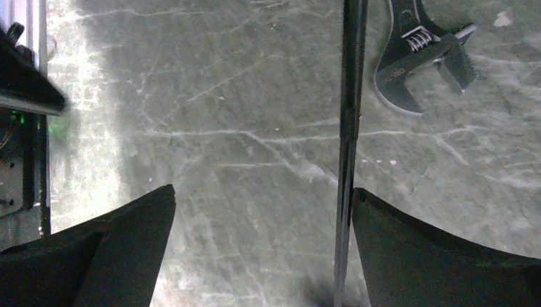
Question: What's the camera depth reading for the point at (338, 97)?
A. 25.6 centimetres
B. 16.2 centimetres
Answer: A

Question: Distance, the point at (390, 98) to the point at (338, 97)?
A. 9.2 centimetres
B. 4.3 centimetres
Answer: B

Question: Need depth of the point at (297, 183) from the camera.
A. 24.9 centimetres
B. 16.5 centimetres
Answer: A

